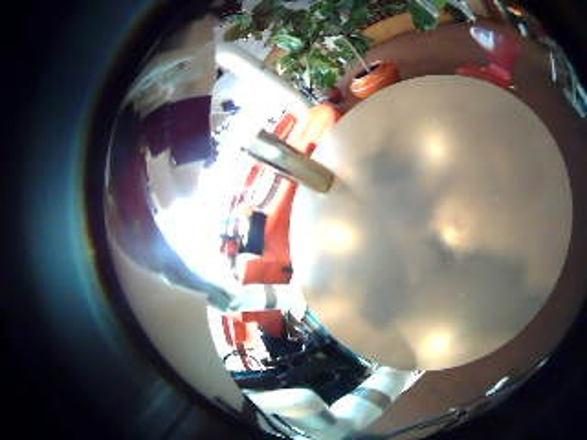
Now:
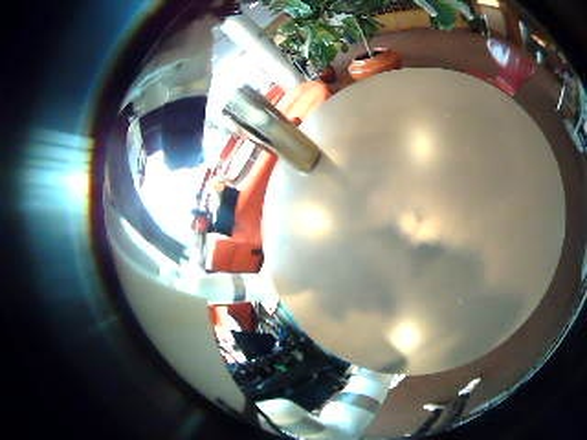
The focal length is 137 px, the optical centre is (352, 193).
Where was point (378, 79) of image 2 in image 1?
[381, 95]
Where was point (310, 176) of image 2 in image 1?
[328, 196]
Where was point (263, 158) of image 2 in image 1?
[286, 183]
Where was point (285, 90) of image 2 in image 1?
[296, 117]
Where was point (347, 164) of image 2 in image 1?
[362, 180]
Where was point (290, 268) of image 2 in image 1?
[319, 279]
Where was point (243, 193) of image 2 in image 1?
[270, 216]
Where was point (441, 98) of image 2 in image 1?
[436, 104]
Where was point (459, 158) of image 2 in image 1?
[460, 160]
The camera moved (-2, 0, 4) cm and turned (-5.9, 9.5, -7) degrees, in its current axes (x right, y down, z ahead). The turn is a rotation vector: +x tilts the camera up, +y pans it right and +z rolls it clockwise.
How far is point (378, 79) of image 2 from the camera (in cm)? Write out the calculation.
In image 1: (381, 95)
Lens distortion: too large to triangulate
Depth by eye ≈ 42.7 cm
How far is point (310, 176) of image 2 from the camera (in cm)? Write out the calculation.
In image 1: (328, 196)
Lens distortion: small
Without the rotation = (328, 196) rotated by (5.9, -9.5, 7) degrees = (304, 177)
Parallax in x = 304 − 310 = -6 px, too small to triangulate
Depth by eye ≈ 38.9 cm
